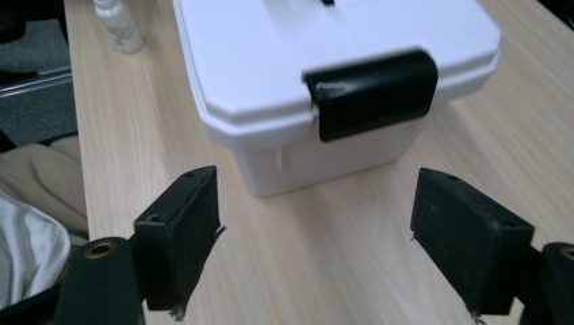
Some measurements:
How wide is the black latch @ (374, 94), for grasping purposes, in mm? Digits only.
33
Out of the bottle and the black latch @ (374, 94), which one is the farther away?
bottle
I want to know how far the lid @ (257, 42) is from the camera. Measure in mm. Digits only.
155
